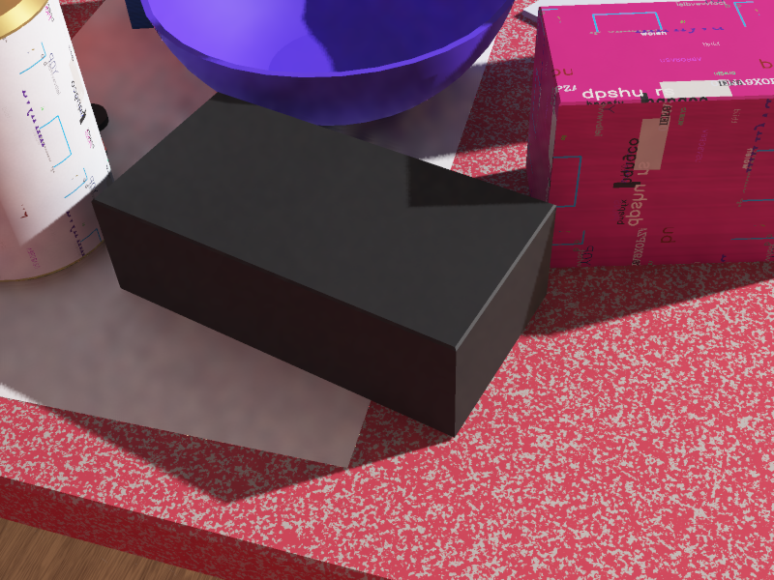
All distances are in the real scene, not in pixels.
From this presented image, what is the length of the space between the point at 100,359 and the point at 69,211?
6.0 cm

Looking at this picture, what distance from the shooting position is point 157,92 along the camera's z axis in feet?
1.58

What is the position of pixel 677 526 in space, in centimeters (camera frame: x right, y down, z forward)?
(9.1, 7.4, 31.0)

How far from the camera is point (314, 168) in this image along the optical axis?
1.195 feet

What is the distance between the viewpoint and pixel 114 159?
0.45 meters

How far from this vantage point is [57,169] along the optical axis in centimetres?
36.8

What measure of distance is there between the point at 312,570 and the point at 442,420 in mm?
65

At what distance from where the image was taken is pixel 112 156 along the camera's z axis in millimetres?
450

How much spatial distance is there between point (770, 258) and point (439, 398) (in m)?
0.15

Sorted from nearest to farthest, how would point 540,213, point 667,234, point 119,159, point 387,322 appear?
point 387,322, point 540,213, point 667,234, point 119,159

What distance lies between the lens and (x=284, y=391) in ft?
1.16

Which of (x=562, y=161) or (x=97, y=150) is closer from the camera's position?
(x=562, y=161)

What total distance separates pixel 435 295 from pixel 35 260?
16.7cm

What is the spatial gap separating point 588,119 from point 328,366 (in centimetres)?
12.3

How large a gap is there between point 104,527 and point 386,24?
0.29 meters

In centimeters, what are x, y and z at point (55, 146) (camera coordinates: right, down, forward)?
(-12.1, -5.2, 36.2)

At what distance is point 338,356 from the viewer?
0.34 meters

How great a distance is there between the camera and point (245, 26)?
0.50 m

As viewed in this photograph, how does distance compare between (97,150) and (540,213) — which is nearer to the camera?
(540,213)

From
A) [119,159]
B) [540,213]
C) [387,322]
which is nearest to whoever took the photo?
[387,322]

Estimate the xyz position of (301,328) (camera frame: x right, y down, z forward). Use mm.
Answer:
(-29, 13, 340)

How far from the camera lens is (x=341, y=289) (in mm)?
321
